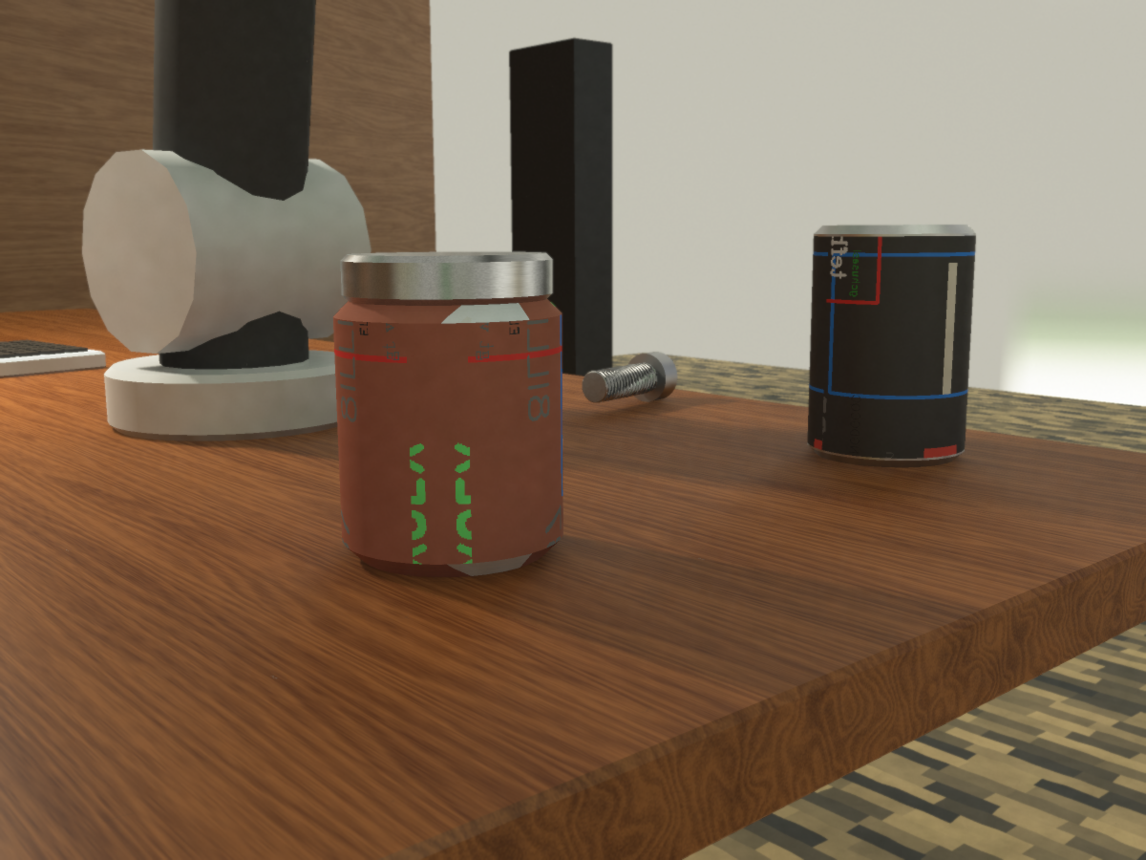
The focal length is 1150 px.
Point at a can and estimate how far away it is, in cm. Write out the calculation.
Location: (890, 343)
Edges: (887, 467), (895, 225)
Span in pixels = √((895 − 887)² + (467 − 225)²) = 242 px
Real span ≈ 10.9 cm
Depth = focal length × real span ÷ span in pixels = 1150 × 10.9 ÷ 242 = 51.8 cm
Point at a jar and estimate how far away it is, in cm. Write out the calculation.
Location: (449, 411)
Edges: (446, 252), (451, 576)
Span in pixels = √((451 − 446)² + (576 − 252)²) = 324 px
Real span ≈ 10.1 cm
Depth = focal length × real span ÷ span in pixels = 1150 × 10.1 ÷ 324 = 35.8 cm
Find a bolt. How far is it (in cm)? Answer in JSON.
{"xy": [633, 379], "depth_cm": 71.0}
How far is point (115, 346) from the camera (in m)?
1.117
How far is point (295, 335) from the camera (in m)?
0.653
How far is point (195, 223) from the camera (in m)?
0.581
